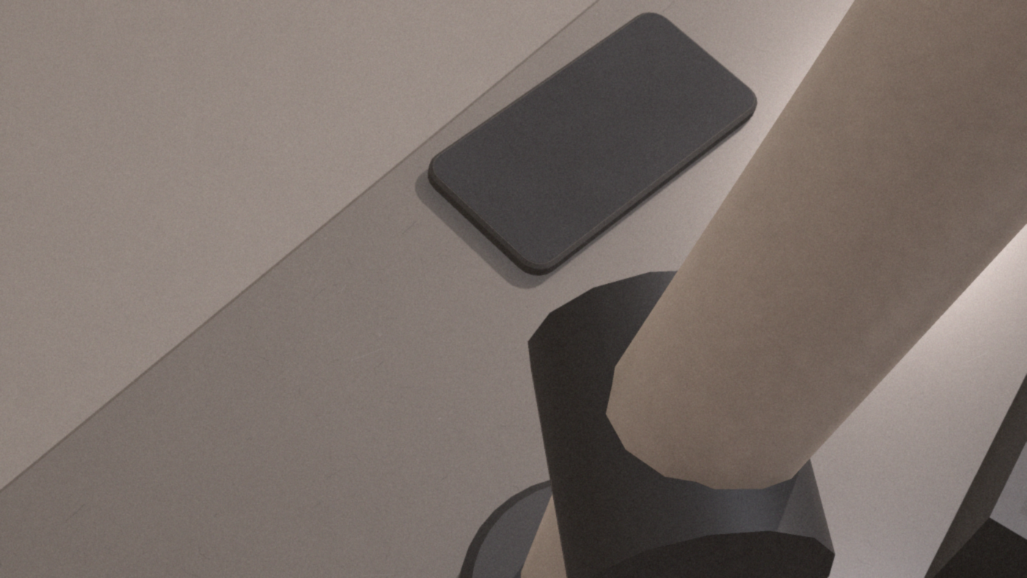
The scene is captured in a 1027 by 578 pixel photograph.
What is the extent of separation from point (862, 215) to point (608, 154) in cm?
37.4

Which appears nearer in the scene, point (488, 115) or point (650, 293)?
point (650, 293)

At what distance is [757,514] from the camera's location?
440 mm

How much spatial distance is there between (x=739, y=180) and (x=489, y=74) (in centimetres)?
139.1

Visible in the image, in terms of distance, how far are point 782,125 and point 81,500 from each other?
34.1 centimetres

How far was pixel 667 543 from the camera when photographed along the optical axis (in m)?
0.437

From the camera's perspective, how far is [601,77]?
2.432 ft

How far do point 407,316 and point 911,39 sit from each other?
375mm

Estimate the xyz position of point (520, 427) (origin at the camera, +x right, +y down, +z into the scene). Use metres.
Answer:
(0.003, 0.054, 0.651)

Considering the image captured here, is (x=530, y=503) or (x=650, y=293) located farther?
(x=530, y=503)

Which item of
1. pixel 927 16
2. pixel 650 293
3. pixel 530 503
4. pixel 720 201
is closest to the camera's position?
pixel 927 16

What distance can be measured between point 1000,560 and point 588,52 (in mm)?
291

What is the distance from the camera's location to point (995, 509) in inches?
22.72

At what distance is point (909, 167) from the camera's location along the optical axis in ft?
1.095

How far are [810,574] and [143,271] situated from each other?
3.898 ft

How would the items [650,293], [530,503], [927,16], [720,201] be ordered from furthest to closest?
[720,201]
[530,503]
[650,293]
[927,16]

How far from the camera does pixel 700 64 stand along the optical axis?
0.754 meters

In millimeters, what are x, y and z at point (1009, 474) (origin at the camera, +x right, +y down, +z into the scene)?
(174, 65, 587)

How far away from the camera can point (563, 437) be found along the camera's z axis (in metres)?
0.473

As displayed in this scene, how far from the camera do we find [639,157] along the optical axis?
72.1 cm

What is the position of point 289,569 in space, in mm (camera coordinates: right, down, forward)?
(-81, 101, 606)

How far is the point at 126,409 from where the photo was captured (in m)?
0.630

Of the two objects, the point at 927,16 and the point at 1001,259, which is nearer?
the point at 927,16
